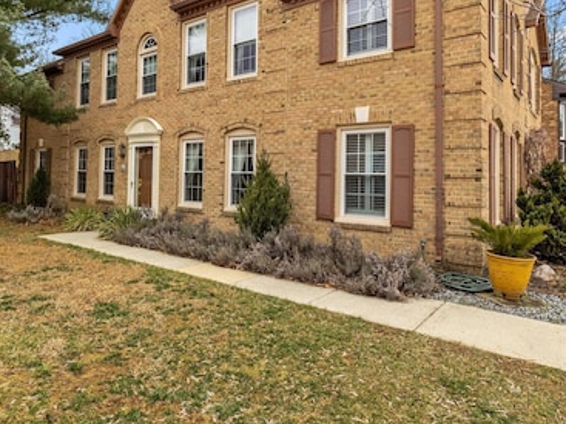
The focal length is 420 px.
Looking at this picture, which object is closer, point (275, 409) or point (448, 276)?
point (275, 409)

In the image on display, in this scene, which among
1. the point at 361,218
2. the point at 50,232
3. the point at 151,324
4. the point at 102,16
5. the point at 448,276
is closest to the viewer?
the point at 151,324

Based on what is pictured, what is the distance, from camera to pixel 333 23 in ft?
27.5

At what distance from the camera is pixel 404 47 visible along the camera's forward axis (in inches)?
300

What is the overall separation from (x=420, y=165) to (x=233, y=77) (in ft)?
16.5

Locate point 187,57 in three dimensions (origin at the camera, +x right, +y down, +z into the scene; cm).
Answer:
(-264, -424, 1107)

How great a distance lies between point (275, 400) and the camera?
3334 millimetres

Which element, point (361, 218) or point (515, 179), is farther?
point (515, 179)

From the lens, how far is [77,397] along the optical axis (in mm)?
3162

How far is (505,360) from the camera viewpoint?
445 cm

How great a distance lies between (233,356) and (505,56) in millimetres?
8890

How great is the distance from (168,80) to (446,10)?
730 centimetres

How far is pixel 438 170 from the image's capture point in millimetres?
7450

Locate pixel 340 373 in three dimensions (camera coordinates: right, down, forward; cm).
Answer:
(47, 136, 383)

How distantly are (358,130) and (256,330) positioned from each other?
494 centimetres

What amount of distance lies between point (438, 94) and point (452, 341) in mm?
4312

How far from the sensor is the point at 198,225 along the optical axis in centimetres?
996

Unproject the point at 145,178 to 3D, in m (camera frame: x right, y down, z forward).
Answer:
(-4.05, -1.03, 12.15)

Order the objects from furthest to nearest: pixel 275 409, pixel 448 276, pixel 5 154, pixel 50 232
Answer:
1. pixel 5 154
2. pixel 50 232
3. pixel 448 276
4. pixel 275 409

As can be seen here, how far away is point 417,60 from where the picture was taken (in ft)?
24.8

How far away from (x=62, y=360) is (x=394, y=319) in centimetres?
366

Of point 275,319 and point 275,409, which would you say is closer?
point 275,409

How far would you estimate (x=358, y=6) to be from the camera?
8.20m
